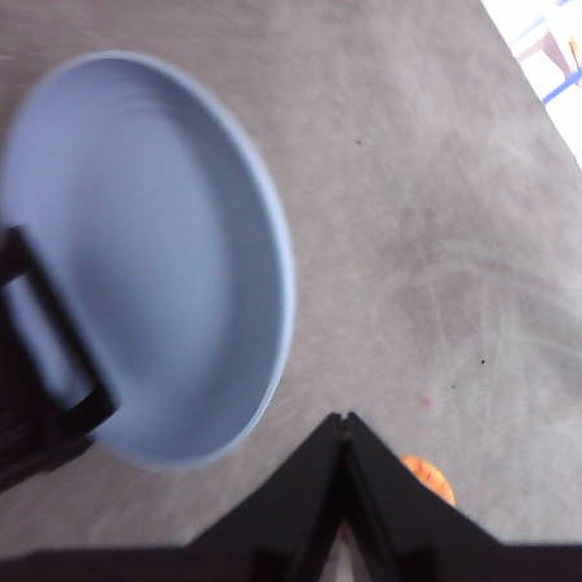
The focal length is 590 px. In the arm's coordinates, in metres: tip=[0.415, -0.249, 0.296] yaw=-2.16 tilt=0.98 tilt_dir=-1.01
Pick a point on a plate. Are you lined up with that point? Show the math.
Plate: at (139, 192)
Spot straight below the gripper: (92, 573)
Error right in the picture ≈ -0.028 m (as if seen from straight overhead; perspective puts the point's pixel right of the landing spot)
Error up in the picture ≈ 0.179 m
Picture right, in the arm's axes = (cos(yaw), sin(yaw)) = (cos(-2.16), sin(-2.16)) = (-0.556, -0.831)
Picture up, in the arm's axes = (-sin(yaw), cos(yaw)) = (0.831, -0.556)
Move = error right * picture right + error up * picture up = -0.028 * (-0.556, -0.831) + 0.179 * (0.831, -0.556) = (0.164, -0.076) m
New position = tip + move = (0.415, -0.249) + (0.164, -0.076) = (0.579, -0.325) m
Distance to move = sqrt(0.164^2 + (-0.076)^2) = 0.181 m
Lined up (within 0.02 m)? 0.181 >= 0.02, so no
